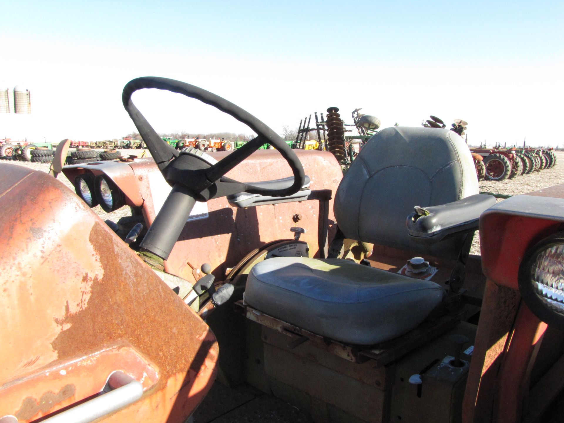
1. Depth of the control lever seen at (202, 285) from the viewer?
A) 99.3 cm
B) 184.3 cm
B) 184.3 cm
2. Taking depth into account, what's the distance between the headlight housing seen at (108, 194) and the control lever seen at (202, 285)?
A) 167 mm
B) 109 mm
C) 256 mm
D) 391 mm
D) 391 mm
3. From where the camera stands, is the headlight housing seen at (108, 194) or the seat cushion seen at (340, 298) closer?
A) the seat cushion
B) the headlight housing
A) the seat cushion
